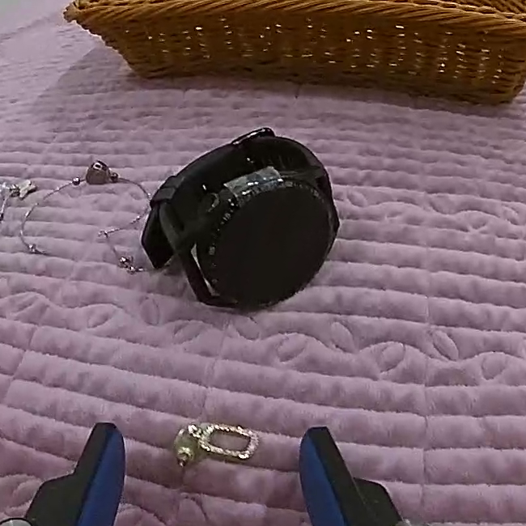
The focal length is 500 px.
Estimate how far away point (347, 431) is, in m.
0.130
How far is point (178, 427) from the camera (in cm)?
13.8
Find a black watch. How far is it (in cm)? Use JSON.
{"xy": [254, 238], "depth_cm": 15.0}
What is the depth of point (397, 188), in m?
0.191
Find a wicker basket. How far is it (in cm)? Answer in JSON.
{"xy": [327, 31], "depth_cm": 22.0}
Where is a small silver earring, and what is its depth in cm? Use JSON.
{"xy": [218, 444], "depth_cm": 13.3}
